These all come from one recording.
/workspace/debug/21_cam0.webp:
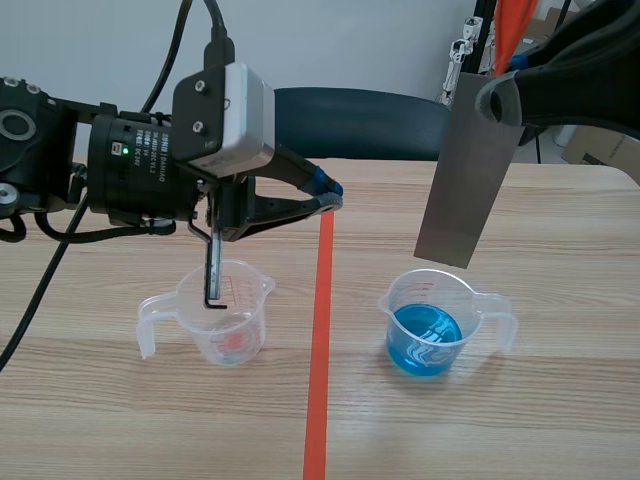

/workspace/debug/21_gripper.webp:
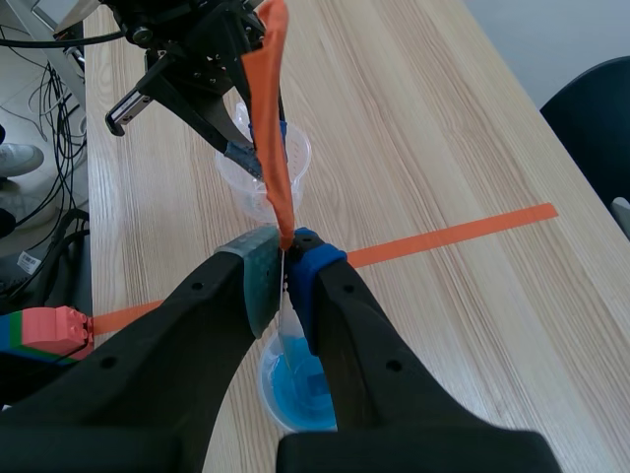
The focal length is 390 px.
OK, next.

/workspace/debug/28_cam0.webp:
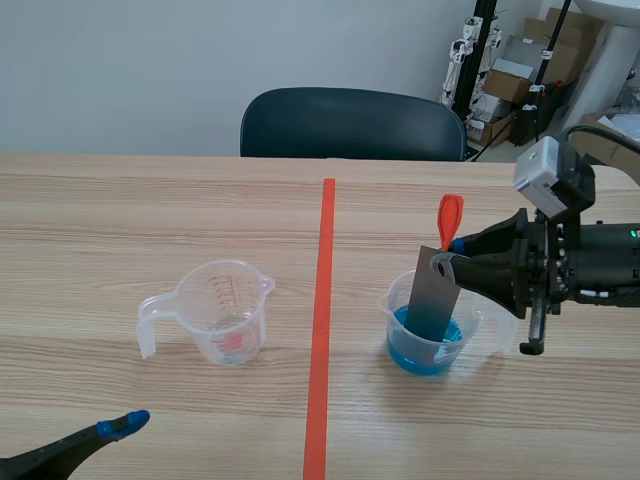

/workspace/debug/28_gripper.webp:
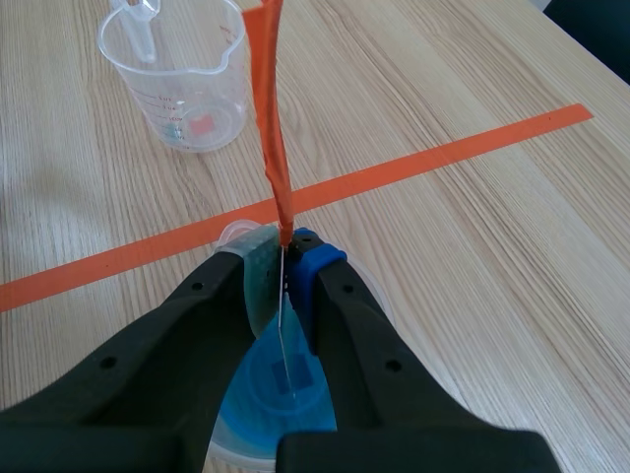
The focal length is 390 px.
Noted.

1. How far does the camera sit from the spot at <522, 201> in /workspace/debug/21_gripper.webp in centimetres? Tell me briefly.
46.5 cm from the camera.
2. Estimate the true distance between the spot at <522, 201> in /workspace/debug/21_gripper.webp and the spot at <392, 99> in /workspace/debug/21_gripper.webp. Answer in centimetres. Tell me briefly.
The distance is about 21.7 cm.
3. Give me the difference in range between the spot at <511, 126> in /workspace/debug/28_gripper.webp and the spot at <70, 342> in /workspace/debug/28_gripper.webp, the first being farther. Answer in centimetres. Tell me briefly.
It's 9.9 cm deeper.
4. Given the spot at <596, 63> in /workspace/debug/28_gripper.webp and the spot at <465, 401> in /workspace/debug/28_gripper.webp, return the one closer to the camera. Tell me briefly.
The spot at <465, 401> in /workspace/debug/28_gripper.webp is the nearer one.
